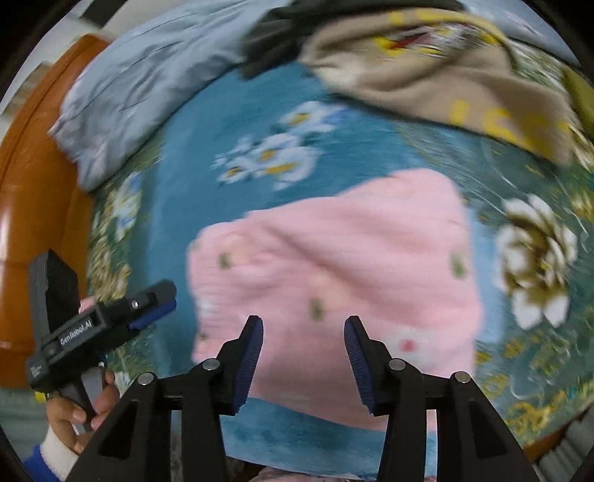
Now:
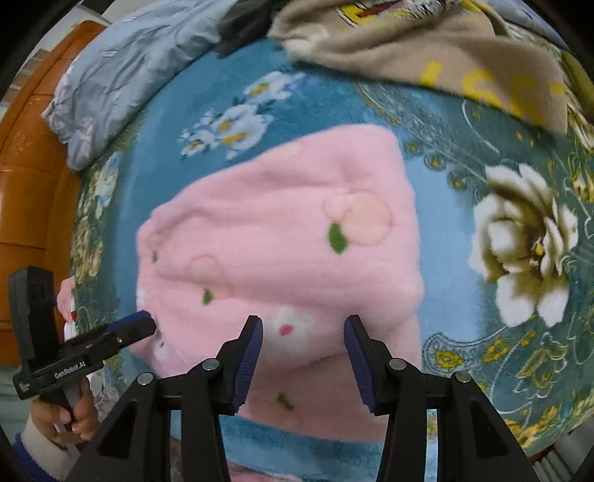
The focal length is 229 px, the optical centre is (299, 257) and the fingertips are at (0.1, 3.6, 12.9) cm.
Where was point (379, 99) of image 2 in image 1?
[417, 139]
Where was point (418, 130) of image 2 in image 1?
[450, 170]
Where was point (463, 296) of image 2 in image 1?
[488, 307]
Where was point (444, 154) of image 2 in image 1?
[472, 192]
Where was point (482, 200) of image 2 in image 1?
[501, 229]
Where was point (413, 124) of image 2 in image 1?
[446, 164]
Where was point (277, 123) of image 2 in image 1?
[325, 157]
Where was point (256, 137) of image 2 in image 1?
[306, 170]
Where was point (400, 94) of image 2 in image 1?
[432, 133]
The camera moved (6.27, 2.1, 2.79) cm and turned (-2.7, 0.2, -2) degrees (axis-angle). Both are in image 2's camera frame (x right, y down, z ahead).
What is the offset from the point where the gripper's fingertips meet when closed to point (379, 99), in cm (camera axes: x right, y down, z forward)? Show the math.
In image 1: (417, 139)
Lens distortion: too large to triangulate
Estimated depth ~ 20.1 cm
Right of the camera ~ 9.1 cm
Down from the camera ~ -17.8 cm
From the fingertips = (right, down, depth) - fingertips = (9.1, -17.8, 20.1) - (0.1, 3.6, 12.9) = (9.0, -21.4, 7.2) cm
Would closing now pinch that exact spot? no
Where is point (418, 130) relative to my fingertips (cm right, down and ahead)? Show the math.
In image 1: (450, 170)
Lens distortion: too large to triangulate
Estimated depth ~ 18.3 cm
Right of the camera ~ 12.1 cm
Down from the camera ~ -12.9 cm
From the fingertips = (right, down, depth) - fingertips = (12.1, -12.9, 18.3) - (0.1, 3.6, 12.9) = (12.0, -16.5, 5.4) cm
Would closing now pinch that exact spot? no
